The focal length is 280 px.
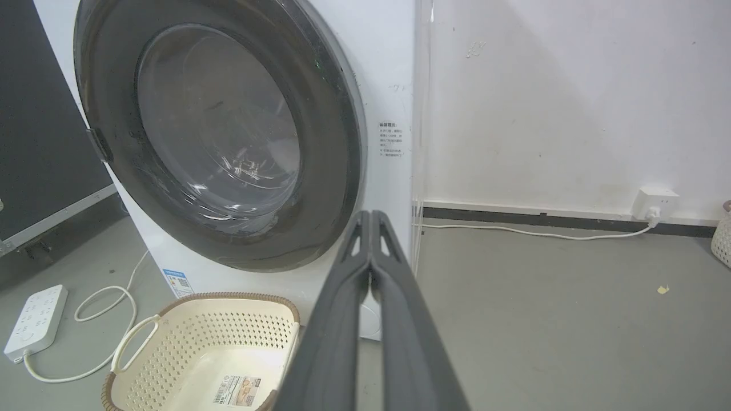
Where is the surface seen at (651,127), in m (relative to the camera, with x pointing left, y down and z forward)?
(-0.807, -0.214, 0.743)

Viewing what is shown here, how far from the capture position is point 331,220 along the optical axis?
41.0cm

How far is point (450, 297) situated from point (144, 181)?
732 mm

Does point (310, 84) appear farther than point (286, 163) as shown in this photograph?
No

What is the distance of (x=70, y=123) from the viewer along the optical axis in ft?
3.112

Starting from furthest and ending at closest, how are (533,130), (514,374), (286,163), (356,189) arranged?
1. (533,130)
2. (514,374)
3. (286,163)
4. (356,189)

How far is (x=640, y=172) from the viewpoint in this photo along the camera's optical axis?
31.72 inches

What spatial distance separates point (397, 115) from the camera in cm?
35.3

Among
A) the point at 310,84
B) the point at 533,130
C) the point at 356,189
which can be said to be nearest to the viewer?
the point at 310,84

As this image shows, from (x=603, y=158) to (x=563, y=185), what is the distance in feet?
0.414

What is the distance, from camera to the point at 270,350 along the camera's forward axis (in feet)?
2.023

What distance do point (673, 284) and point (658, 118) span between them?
0.453 metres

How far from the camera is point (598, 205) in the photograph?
0.875m

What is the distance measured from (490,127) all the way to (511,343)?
0.586 metres

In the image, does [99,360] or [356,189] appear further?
[99,360]

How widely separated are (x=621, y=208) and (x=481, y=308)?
61.3 cm

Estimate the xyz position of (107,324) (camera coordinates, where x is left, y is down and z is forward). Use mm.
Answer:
(693, 328, 721)

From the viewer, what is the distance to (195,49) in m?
0.404

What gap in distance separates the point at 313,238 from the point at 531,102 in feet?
2.400

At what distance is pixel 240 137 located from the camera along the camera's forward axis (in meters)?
0.487

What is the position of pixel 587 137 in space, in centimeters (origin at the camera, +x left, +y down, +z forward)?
(-64.7, -19.2, 78.8)

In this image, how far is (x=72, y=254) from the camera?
3.337 ft

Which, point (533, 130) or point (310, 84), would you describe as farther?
point (533, 130)
